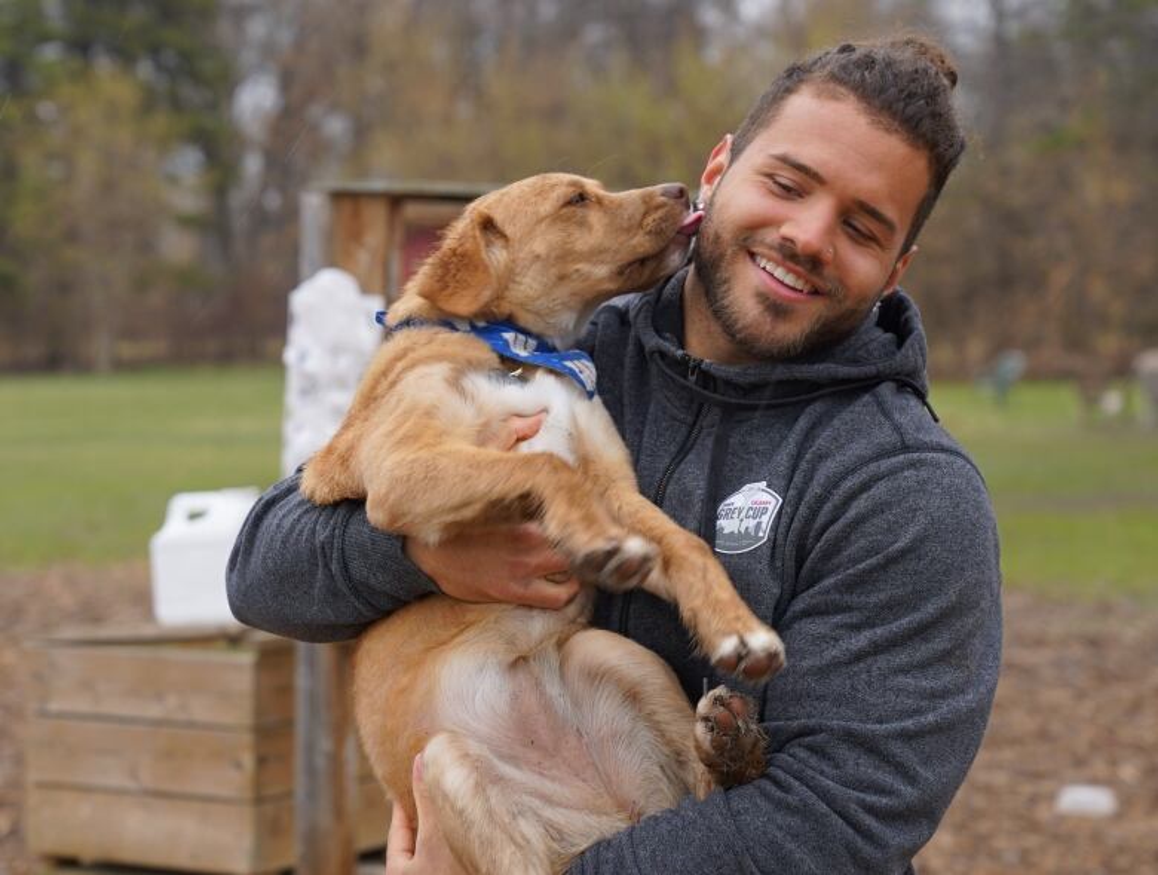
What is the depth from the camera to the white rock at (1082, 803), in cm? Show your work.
Opposite edges: (1055, 798), (1119, 803)
Real size across the view: about 30.1 cm
Apparent size = sqrt((1119 - 1055)^2 + (803 - 798)^2) = 64 px
Focal length: about 1500 px
Depth = focal length * real size / apparent size = 1500 * 30.1 / 64 = 705.5 cm
